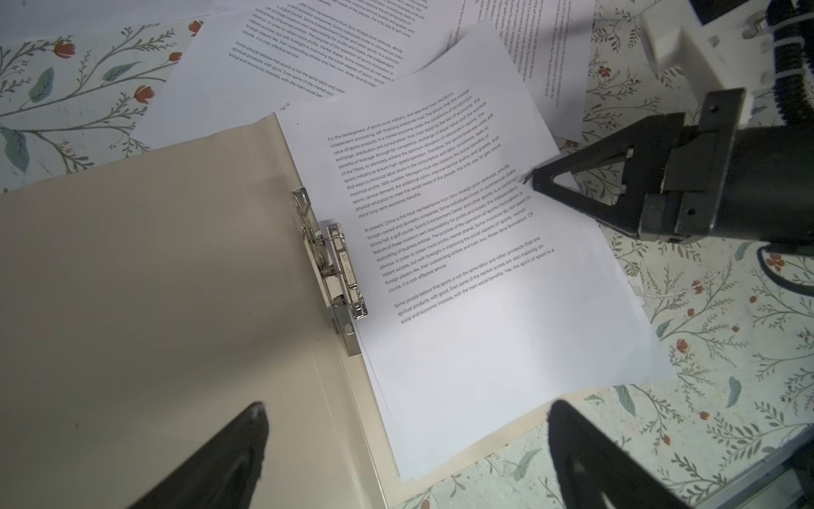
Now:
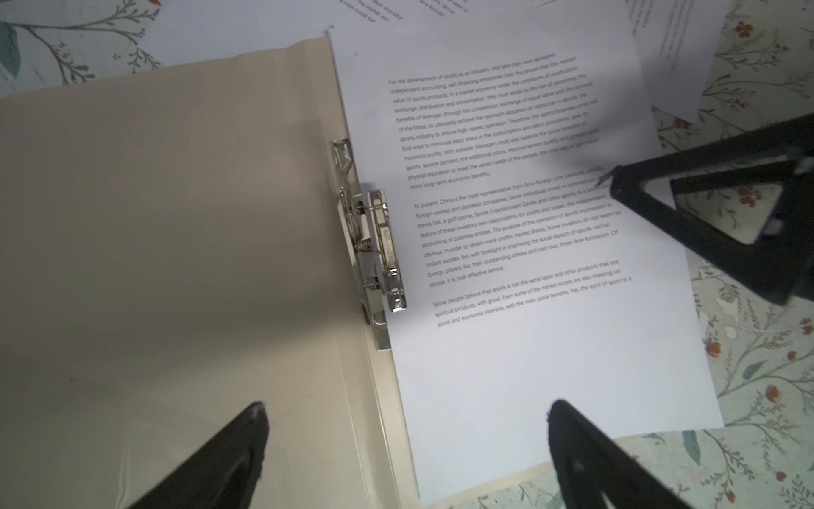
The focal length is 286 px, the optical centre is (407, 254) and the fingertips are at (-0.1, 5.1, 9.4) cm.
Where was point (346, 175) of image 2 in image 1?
[305, 216]
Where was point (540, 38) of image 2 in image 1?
[442, 86]
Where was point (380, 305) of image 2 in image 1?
[348, 317]
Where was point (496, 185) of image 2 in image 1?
[428, 201]
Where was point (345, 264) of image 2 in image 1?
[315, 288]
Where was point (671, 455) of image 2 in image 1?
[610, 411]
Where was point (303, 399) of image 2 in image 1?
[289, 411]
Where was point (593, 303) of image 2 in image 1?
[528, 278]
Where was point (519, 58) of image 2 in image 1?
[427, 103]
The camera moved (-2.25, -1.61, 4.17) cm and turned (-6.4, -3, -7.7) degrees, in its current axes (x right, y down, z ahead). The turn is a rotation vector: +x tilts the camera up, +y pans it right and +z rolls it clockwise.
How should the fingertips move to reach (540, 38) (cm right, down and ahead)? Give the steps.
Match in image 1: (442, 86)
Lens distortion: small, but non-square pixels can throw off triangulation
Depth ≈ 21.3 cm
Right of the camera ≈ 9.9 cm
Down from the camera ≈ -15.1 cm
From the fingertips = (right, down, depth) - fingertips = (9.9, -15.1, 21.3) - (-0.1, 5.1, 9.4) = (10.0, -20.2, 11.9) cm
Would closing now pinch that exact spot? no
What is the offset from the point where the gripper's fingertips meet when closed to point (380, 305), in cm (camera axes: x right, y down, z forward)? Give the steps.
Match in image 1: (348, 317)
Lens distortion: small
Corrected for the turn = (348, 317) rotated by (6.4, 3, 7.7) degrees = (359, 277)
Parallax in y = 277 - 305 = -28 px
Pixels from centre = 277 - 254 = 23 px
Depth = (focal length × move down - pixels from centre × move ahead) / parallax = (286 × (-1.61) - 23 × 4.17) / (-28) = (-460.46 - 95.91) / (-28) = -556.37 / (-28) = 19.9 cm
Right of the camera ≈ -1.8 cm
Down from the camera ≈ 3.3 cm
From the fingertips = (right, down, depth) - fingertips = (-1.8, 3.3, 19.9) - (-0.1, 5.1, 9.4) = (-1.7, -1.8, 10.5) cm
Would closing now pinch that exact spot? no
